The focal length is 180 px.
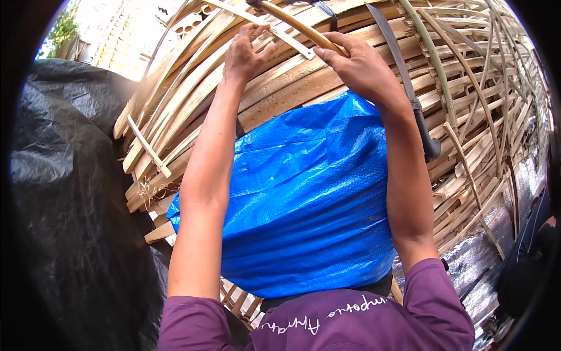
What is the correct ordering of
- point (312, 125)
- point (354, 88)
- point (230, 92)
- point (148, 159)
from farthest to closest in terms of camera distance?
1. point (148, 159)
2. point (312, 125)
3. point (230, 92)
4. point (354, 88)

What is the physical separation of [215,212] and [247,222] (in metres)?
0.091

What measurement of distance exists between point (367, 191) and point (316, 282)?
0.762ft

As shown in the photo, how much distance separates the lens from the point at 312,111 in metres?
0.323

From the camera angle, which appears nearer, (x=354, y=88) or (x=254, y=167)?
(x=354, y=88)

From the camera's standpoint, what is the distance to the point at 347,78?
0.177 meters

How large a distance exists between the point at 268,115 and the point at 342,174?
0.211m

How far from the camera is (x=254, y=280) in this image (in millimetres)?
384

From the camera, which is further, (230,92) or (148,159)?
(148,159)

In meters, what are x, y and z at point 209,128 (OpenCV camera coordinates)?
(-0.120, -0.068, 0.254)

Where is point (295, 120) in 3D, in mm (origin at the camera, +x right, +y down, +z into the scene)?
(17, -104, 346)

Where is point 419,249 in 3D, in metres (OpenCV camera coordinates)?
(0.202, 0.117, 0.199)

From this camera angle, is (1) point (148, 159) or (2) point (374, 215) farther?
(1) point (148, 159)

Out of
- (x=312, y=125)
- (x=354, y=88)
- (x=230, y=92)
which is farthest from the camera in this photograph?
(x=312, y=125)

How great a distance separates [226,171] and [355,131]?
0.207m

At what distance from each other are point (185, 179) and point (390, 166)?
0.923 feet

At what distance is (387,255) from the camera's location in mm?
303

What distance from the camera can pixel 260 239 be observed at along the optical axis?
0.315 m

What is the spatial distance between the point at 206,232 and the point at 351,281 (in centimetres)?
30.5

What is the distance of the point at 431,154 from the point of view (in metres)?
0.288

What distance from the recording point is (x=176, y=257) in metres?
0.167

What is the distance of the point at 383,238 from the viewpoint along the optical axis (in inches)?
11.61

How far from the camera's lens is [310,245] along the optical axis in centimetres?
31.4
